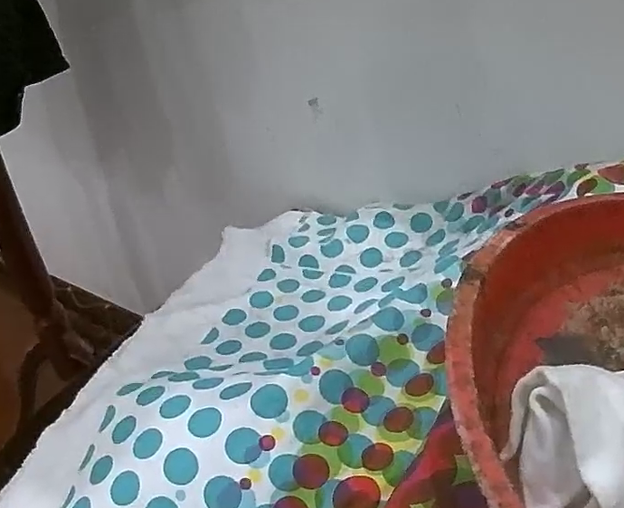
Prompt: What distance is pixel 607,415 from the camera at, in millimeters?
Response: The depth is 151 millimeters.

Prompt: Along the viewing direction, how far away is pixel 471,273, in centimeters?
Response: It's 23.6 centimeters away.

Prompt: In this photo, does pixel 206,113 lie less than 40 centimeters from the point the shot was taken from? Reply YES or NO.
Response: NO

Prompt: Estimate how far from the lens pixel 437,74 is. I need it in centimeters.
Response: Pixel 437,74 sits about 52.5 centimeters away.

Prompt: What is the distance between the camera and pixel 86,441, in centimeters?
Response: Close to 38.8 centimeters.

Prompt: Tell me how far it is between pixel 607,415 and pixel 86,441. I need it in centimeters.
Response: approx 37.0 centimeters

